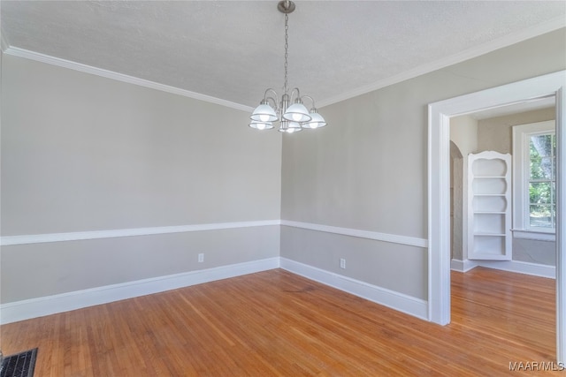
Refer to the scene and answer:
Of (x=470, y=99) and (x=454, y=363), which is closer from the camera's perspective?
(x=454, y=363)

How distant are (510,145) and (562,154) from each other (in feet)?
10.5

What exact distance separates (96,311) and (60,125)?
206cm

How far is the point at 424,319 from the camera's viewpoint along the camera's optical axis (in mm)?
2826

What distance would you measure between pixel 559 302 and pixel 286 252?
130 inches

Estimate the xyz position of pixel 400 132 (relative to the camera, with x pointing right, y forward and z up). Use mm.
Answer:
(1357, 3111, 645)

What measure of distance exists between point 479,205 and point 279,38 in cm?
470

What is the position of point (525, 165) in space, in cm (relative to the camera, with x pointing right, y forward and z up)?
(413, 457, 39)

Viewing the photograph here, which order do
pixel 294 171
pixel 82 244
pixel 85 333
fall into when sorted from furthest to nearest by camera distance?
pixel 294 171
pixel 82 244
pixel 85 333

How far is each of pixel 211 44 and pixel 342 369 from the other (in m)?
2.97

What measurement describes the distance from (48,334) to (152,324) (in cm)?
88

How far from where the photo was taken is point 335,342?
241 cm

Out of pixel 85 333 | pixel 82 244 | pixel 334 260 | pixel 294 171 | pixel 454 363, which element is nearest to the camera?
pixel 454 363

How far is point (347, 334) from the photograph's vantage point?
254 cm

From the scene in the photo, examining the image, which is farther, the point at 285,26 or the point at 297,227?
the point at 297,227

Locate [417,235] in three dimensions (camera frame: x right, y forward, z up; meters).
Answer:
(1.48, 2.94, -0.51)

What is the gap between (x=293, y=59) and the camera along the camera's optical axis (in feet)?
9.05

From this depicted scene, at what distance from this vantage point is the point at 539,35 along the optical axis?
2201 mm

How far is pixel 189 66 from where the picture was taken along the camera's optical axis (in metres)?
2.97

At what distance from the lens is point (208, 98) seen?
12.8ft

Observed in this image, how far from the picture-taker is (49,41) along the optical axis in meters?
2.53

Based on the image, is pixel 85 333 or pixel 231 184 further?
pixel 231 184

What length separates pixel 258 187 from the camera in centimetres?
451
